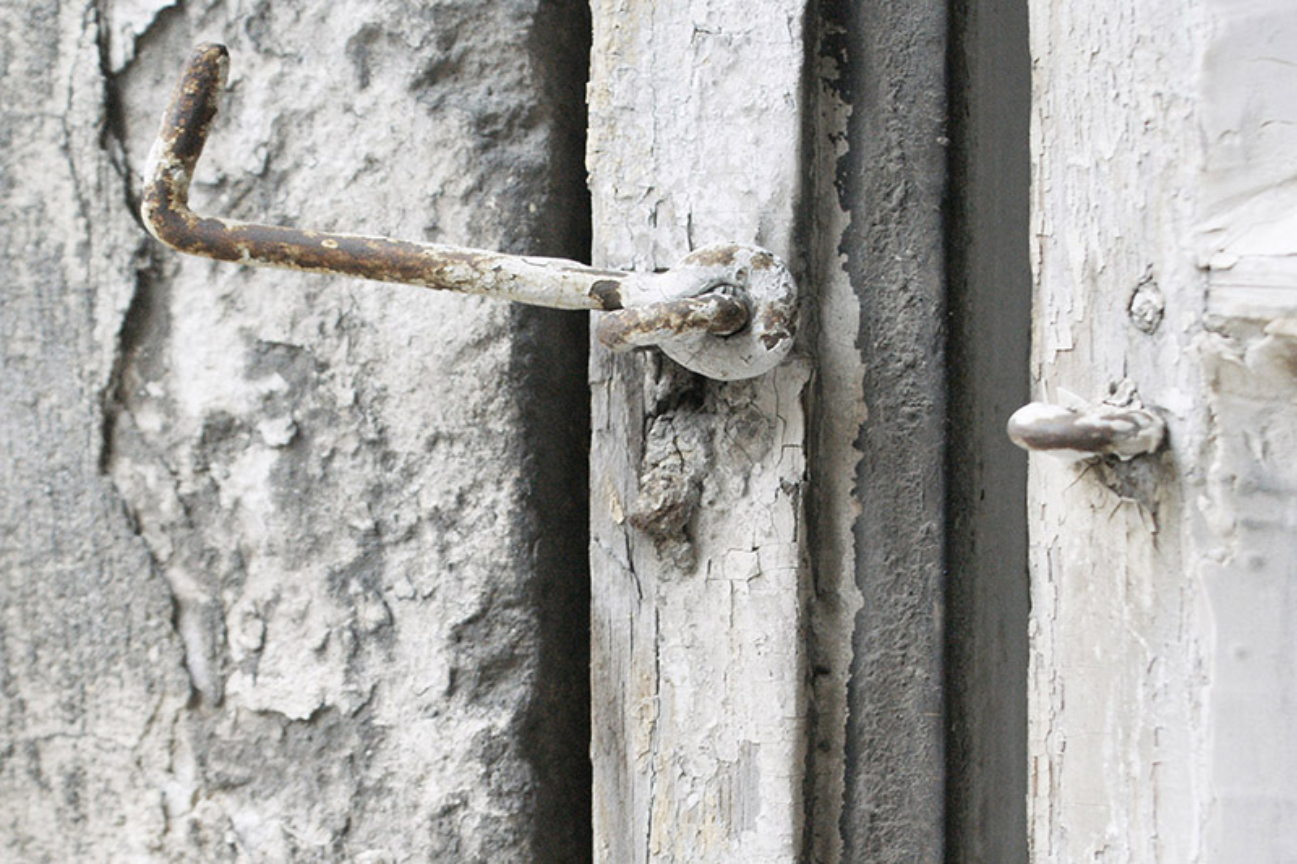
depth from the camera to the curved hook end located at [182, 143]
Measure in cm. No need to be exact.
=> approximately 24 cm
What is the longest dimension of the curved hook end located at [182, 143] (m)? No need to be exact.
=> approximately 0.03 m
